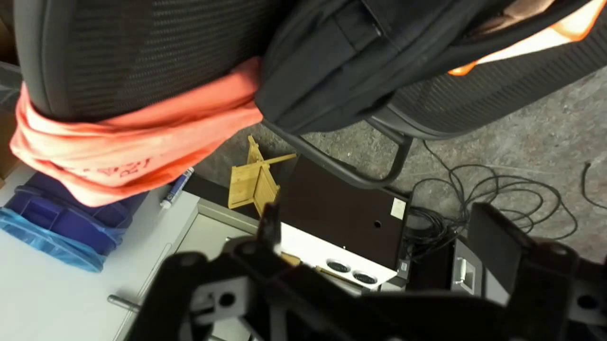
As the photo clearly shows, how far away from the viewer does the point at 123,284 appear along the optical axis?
222.3 centimetres

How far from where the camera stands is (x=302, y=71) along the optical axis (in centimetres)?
28.5

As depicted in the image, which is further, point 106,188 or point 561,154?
point 561,154

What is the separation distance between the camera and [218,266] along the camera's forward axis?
0.114 metres

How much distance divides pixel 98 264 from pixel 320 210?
1.289 meters

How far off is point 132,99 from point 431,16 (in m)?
0.249

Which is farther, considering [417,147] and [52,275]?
[52,275]

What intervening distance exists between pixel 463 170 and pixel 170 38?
5.028 feet

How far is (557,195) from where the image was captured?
1.483 meters

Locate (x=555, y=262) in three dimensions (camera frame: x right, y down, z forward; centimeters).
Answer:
(7.6, 2.8, 10.6)

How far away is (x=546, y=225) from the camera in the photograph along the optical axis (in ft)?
5.451

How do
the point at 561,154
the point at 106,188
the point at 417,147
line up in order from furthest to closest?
the point at 417,147, the point at 561,154, the point at 106,188

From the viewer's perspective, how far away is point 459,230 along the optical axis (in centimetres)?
185.3

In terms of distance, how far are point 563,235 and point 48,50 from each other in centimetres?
206.7

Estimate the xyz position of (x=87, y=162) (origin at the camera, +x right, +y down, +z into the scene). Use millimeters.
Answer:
(-194, -8, 311)

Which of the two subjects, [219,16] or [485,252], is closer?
[485,252]

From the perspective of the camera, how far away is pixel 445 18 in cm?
23.5

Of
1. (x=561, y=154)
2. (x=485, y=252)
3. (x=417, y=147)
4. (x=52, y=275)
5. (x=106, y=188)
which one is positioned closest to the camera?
(x=485, y=252)

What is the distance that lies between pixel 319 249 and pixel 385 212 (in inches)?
15.01

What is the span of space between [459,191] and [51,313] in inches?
93.91

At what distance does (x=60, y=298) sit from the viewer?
2092mm

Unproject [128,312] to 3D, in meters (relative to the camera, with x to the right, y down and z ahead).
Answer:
(-1.101, 0.883, 2.170)

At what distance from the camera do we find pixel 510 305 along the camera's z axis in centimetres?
8.1
